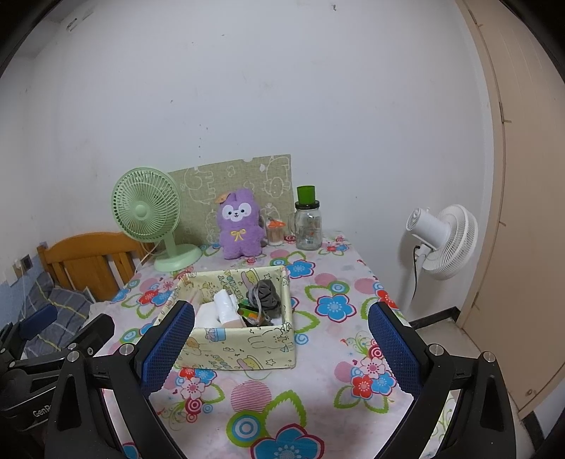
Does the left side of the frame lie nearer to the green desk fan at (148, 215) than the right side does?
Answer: yes
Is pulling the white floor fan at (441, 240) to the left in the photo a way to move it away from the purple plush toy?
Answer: no
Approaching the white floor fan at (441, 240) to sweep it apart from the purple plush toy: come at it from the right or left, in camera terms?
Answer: left
